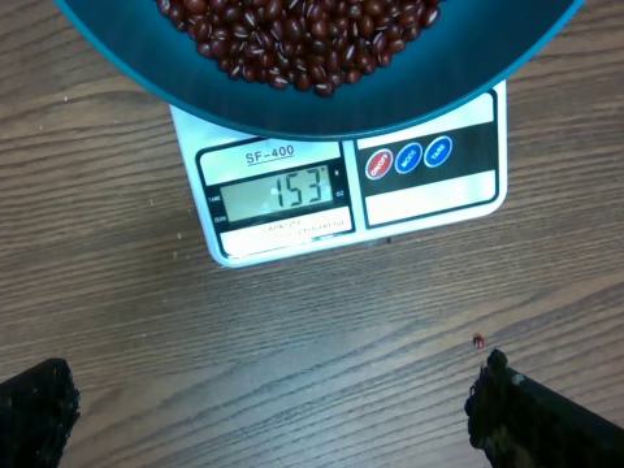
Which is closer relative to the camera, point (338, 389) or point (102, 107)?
point (102, 107)

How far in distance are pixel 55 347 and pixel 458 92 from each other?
0.239m

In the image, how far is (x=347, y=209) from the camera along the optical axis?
0.694 feet

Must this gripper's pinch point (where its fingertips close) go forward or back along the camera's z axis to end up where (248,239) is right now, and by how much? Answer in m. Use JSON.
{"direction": "forward", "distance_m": 0.116}

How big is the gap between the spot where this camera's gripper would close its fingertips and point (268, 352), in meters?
0.152

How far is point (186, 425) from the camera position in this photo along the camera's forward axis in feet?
0.812

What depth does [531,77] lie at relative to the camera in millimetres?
222

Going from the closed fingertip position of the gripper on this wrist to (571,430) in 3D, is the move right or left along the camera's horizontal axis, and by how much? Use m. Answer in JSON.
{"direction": "right", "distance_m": 0.050}

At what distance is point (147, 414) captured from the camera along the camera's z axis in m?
0.243

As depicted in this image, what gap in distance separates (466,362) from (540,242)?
0.264 ft

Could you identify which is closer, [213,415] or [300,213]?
[300,213]

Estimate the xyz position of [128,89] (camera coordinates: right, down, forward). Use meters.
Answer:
(-0.091, -0.072, 0.203)

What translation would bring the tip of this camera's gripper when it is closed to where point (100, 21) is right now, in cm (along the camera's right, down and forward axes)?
(-5.2, -9.4, 1.9)

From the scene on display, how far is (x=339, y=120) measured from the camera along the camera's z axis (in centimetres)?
13.6

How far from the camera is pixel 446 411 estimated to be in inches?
10.31

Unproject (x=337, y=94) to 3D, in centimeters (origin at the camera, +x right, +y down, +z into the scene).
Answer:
(1.0, -5.5, 16.6)

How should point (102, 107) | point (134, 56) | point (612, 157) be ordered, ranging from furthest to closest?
point (612, 157) > point (102, 107) > point (134, 56)

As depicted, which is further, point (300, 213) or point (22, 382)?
point (300, 213)

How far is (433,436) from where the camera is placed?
265 mm

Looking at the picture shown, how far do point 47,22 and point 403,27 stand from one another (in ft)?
0.544

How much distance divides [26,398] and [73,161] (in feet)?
0.539

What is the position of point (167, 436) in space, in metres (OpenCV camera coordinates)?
(-0.088, 0.122, 0.248)

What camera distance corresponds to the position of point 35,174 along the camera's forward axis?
20.7 cm

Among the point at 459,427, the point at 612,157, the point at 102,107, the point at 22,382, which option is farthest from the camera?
the point at 459,427

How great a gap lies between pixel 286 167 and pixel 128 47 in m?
0.094

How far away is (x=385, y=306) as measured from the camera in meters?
0.242

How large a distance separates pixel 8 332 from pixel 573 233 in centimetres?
32.1
